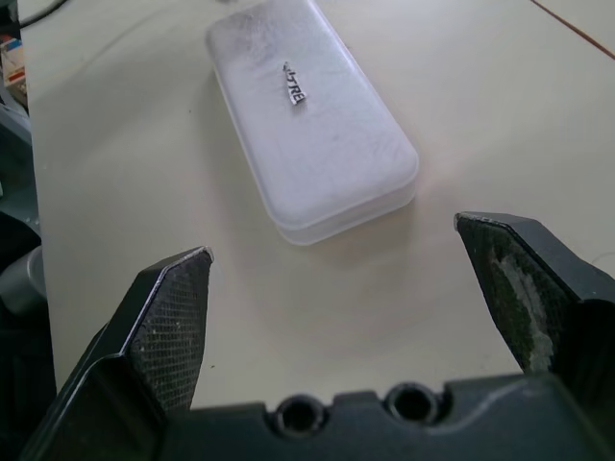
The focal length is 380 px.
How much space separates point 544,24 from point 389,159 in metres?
0.18

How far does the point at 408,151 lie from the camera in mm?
197

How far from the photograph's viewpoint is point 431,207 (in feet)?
0.69

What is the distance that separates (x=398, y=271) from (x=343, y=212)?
41 mm

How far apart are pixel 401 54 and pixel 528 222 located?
9.28 inches

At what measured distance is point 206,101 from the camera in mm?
282

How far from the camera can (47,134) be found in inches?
11.64

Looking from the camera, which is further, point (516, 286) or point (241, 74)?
point (241, 74)

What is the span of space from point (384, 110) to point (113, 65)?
0.25 meters

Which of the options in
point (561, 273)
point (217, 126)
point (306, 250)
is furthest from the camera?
point (217, 126)

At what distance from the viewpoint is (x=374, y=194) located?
0.20 m

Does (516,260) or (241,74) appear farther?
(241,74)

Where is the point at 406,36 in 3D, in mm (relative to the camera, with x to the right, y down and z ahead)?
(78, -145, 280)

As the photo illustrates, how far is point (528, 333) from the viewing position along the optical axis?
72 millimetres

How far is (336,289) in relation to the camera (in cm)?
19.6

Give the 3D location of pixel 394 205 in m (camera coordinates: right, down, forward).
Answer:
(0.051, -0.014, 0.209)

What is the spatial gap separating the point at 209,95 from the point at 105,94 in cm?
9.3

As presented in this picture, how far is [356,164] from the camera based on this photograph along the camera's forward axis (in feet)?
0.65

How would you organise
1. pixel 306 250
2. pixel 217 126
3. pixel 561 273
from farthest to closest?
pixel 217 126, pixel 306 250, pixel 561 273

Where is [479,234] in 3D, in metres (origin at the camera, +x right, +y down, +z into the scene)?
(0.041, 0.001, 0.088)

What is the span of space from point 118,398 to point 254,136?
181mm

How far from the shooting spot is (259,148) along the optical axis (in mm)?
218

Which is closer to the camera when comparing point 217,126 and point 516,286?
point 516,286
